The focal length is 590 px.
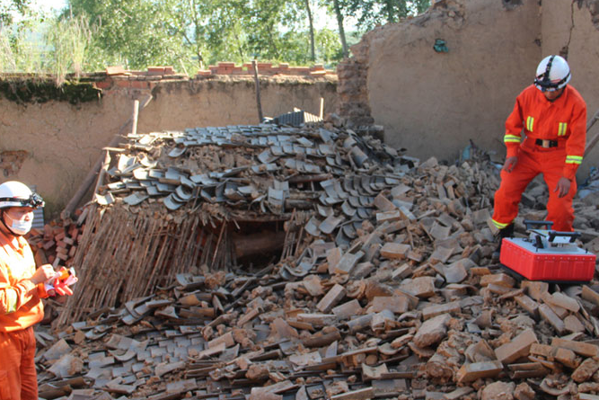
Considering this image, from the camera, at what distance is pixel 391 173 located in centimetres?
882

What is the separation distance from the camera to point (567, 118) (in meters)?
5.22

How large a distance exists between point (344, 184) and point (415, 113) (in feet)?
9.38

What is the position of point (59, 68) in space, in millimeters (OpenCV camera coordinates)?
(-4481, -2444, 11107)

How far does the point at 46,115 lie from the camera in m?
10.9

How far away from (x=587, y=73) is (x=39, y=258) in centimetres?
842

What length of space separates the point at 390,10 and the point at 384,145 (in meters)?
10.7

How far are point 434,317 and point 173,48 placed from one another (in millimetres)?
21072

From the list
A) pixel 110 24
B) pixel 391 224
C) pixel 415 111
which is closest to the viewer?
pixel 391 224

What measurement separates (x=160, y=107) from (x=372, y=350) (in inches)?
342

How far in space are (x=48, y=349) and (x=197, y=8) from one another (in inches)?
812

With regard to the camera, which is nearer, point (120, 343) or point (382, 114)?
point (120, 343)

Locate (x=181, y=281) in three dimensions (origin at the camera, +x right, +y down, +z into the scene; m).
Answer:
(-1.38, 0.96, 6.83)

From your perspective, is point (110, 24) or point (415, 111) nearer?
point (415, 111)

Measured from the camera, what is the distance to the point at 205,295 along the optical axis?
261 inches

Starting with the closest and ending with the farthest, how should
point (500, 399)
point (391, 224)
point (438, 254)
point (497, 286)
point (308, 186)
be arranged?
point (500, 399) → point (497, 286) → point (438, 254) → point (391, 224) → point (308, 186)

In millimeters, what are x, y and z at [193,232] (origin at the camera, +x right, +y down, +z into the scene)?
(-1319, 405, 7293)

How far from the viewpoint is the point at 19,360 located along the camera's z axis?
13.5 feet

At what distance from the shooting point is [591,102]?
28.6 feet

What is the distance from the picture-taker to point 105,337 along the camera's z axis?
6.33 m

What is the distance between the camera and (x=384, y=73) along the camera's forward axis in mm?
10273

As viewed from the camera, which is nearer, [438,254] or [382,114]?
[438,254]

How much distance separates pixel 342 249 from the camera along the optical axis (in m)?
6.99
